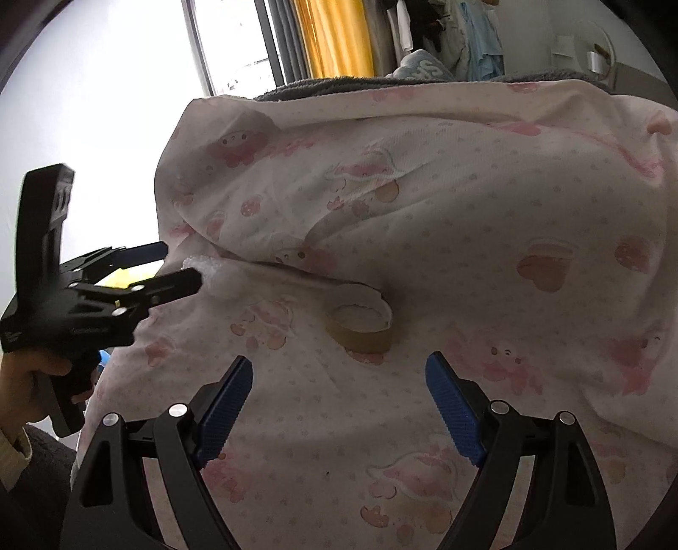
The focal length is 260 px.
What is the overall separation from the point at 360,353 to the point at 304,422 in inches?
2.33

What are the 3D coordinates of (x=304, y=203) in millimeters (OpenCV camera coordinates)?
(-24, -57, 173)

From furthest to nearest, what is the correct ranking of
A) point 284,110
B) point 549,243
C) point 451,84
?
point 284,110
point 451,84
point 549,243

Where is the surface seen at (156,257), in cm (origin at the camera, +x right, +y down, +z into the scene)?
(-17.6, -2.7, 20.7)

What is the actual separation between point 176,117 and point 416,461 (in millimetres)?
2061

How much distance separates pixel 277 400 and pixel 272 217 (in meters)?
0.132

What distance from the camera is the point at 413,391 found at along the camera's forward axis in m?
0.139

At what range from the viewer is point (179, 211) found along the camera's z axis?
0.973 ft

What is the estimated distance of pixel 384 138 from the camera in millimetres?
149

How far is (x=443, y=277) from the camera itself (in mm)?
139

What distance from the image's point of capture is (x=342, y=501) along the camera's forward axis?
0.312 ft

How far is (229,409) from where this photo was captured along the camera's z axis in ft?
0.271

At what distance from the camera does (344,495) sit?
3.84 inches

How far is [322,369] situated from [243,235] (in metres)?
0.132

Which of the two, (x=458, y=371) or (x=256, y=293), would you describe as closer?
(x=458, y=371)

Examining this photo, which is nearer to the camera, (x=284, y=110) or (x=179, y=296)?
(x=179, y=296)

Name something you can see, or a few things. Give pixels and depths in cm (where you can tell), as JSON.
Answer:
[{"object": "near-spent brown tape ring", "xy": [360, 324]}, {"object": "grey cloth", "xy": [424, 68]}, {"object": "pink quilt", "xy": [466, 203], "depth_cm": 11.3}]

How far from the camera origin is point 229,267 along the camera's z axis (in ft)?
0.661
